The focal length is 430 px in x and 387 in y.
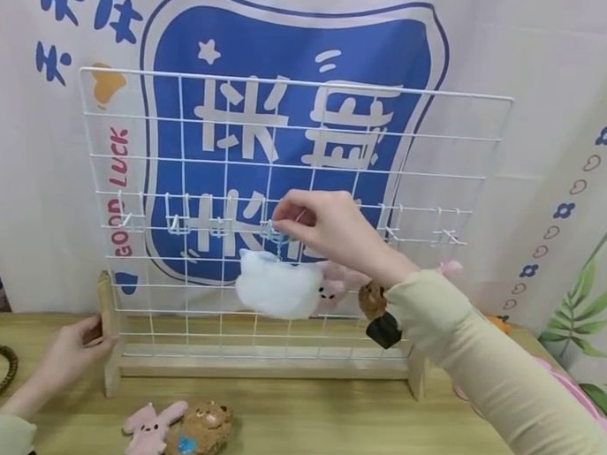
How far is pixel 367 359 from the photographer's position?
67.0 cm

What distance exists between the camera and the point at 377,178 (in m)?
0.646

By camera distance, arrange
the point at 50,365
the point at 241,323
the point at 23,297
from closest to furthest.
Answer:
1. the point at 50,365
2. the point at 241,323
3. the point at 23,297

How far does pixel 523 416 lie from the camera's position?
330mm

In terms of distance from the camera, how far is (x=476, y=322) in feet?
1.204

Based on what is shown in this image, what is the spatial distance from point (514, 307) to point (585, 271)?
0.144 m

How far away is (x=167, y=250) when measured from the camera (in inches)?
26.38

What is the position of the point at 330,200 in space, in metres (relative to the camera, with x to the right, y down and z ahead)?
(0.026, -0.029, 0.417)

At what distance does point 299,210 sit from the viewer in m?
0.466

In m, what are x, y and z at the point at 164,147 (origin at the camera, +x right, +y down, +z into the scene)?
(-0.194, -0.123, 0.577)

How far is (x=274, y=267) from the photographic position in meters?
0.489

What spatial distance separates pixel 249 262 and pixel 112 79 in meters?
0.301

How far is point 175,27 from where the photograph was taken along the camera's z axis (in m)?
0.504

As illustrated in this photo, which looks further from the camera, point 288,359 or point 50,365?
point 288,359

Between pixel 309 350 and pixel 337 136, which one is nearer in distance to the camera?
pixel 337 136

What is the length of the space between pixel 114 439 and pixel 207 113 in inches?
19.16

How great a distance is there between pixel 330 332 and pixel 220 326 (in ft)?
0.581

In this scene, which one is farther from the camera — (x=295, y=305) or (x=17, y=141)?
(x=17, y=141)

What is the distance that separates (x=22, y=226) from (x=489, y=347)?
0.644m

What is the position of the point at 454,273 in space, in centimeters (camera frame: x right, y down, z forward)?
(19.1, 6.6, 55.9)

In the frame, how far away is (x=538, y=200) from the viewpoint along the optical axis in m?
0.705

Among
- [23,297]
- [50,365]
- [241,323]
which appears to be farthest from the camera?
[23,297]

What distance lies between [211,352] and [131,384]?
0.125 m
